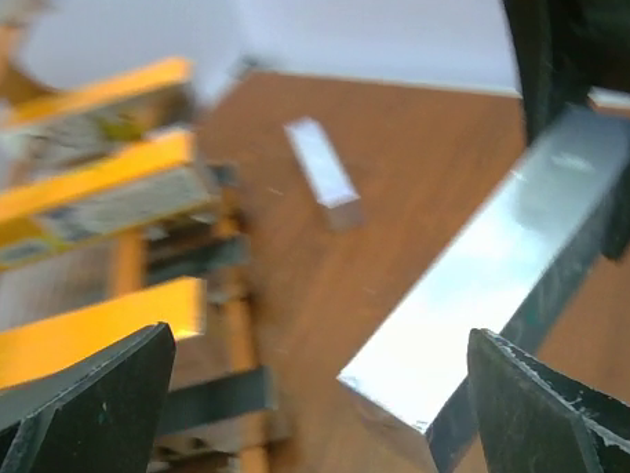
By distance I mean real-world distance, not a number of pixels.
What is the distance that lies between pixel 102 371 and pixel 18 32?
0.415 meters

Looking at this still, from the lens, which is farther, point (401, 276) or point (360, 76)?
point (360, 76)

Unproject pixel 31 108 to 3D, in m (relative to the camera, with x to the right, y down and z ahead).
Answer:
(-0.270, -0.122, 0.528)

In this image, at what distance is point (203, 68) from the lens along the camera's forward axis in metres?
0.903

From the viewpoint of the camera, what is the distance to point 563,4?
218mm

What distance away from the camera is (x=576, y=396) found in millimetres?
92

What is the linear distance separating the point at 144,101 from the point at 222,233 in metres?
0.170

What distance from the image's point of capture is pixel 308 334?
0.521 m

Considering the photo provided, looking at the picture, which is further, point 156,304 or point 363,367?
point 156,304

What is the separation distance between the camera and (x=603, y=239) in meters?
0.220

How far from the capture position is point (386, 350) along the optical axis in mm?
181

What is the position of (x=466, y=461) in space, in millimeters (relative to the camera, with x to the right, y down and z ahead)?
(117, 173, 401)

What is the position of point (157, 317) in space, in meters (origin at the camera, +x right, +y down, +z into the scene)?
(-0.085, 0.044, 0.297)

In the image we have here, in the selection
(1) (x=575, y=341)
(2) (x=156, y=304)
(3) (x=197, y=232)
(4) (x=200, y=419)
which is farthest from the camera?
(3) (x=197, y=232)

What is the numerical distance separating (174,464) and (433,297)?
331 mm

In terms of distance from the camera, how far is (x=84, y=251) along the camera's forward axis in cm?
45.2

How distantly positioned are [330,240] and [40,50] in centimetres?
42.7

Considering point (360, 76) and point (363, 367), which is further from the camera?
point (360, 76)

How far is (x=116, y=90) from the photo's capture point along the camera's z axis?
512 millimetres

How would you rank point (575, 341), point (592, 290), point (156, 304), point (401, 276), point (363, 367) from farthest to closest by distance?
point (401, 276) > point (592, 290) > point (575, 341) > point (156, 304) > point (363, 367)

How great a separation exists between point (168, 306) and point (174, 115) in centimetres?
27.5

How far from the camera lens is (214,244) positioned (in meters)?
0.530

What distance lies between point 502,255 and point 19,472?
16.9 cm
